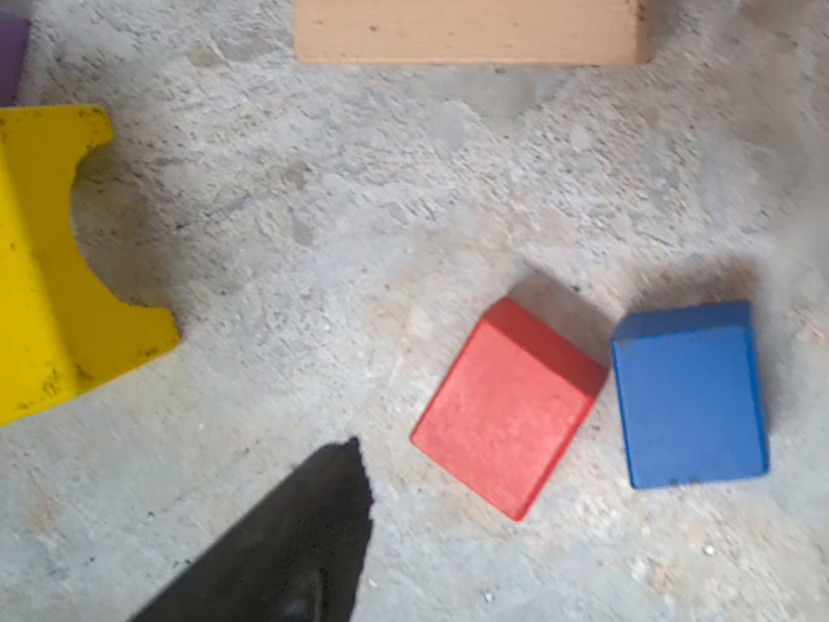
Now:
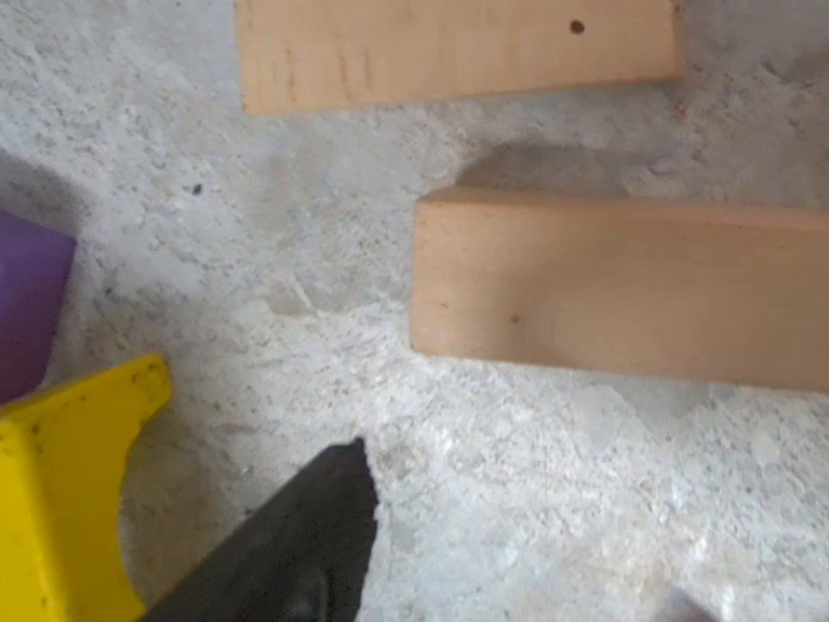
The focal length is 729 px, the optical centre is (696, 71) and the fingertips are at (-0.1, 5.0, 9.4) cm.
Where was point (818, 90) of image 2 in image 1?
out of view
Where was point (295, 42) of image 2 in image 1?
out of view
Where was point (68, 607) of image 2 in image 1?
[32, 251]
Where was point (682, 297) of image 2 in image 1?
[498, 0]
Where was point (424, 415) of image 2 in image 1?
[316, 137]
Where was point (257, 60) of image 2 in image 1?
out of view
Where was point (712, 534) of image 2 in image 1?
[542, 208]
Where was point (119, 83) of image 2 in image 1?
out of view
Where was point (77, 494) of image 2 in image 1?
[36, 180]
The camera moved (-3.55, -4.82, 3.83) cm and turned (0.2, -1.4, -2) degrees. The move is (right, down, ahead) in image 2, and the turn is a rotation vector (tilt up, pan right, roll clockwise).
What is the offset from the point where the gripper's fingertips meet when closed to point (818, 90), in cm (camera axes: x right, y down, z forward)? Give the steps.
Same point in image 1: out of view, so can't triangulate
Depth ≈ 12.7 cm
Right of the camera = (x - centre x) × depth / focal length = (818 - 696) × 12.7 / 729 = 2.1 cm
Down from the camera = (y - centre y) × depth / focal length = (90 - 71) × 12.7 / 729 = 0.3 cm
From the fingertips = (right, down, depth) - fingertips = (2.1, 0.3, 12.7) - (-0.1, 5.0, 9.4) = (2.2, -4.7, 3.3) cm
Between the fingers? no
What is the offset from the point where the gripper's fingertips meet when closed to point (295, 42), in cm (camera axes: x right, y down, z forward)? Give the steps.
Same point in image 1: out of view, so can't triangulate
Depth ≈ 12.3 cm
Right of the camera = (x - centre x) × depth / focal length = (295 - 696) × 12.3 / 729 = -6.8 cm
Down from the camera = (y - centre y) × depth / focal length = (42 - 71) × 12.3 / 729 = -0.5 cm
From the fingertips = (right, down, depth) - fingertips = (-6.8, -0.5, 12.3) - (-0.1, 5.0, 9.4) = (-6.7, -5.5, 2.9) cm
Between the fingers? no
